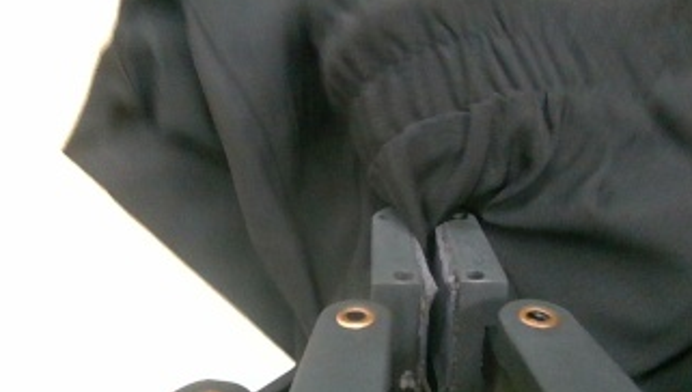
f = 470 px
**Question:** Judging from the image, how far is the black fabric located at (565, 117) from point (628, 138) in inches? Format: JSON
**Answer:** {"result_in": 1.0}

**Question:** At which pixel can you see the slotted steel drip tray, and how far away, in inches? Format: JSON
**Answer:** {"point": null, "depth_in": null}

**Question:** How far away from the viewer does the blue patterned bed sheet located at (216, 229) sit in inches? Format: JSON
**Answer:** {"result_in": null}

